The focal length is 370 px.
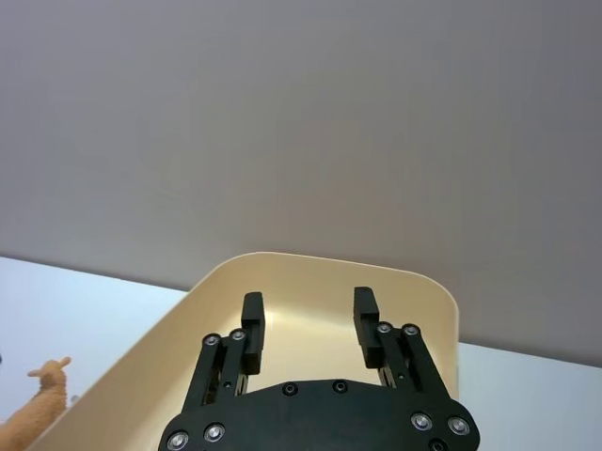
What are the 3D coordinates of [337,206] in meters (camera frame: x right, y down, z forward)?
(0.036, -0.019, 0.356)

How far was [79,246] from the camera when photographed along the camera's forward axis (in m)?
0.55

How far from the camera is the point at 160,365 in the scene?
13.13 inches

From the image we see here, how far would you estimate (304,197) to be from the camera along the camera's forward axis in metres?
0.36

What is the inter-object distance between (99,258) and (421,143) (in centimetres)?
48.0

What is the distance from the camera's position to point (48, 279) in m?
0.55

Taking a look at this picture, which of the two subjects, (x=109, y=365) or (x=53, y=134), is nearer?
(x=109, y=365)

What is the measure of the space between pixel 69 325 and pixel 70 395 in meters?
0.12

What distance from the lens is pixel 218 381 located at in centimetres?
13.7

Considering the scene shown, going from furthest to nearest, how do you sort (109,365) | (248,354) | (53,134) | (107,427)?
(53,134)
(109,365)
(107,427)
(248,354)

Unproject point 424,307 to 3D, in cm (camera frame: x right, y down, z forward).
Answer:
(11.9, 7.8, 35.3)

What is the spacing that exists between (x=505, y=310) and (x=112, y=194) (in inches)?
18.11

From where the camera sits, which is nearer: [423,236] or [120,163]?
[423,236]

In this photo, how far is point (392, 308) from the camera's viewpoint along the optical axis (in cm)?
37.6

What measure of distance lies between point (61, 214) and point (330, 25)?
45.6 centimetres

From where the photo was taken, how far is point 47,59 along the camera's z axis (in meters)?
0.39

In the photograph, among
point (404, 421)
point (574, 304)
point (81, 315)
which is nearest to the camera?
point (404, 421)

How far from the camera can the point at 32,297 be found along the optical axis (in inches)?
20.44

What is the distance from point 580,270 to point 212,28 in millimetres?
366

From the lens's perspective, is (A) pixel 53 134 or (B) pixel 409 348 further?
(A) pixel 53 134

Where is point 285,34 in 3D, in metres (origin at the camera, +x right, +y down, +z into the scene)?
(-0.011, -0.151, 0.290)

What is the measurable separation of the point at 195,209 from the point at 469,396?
13.17 inches

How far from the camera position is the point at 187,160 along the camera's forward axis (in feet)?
1.28
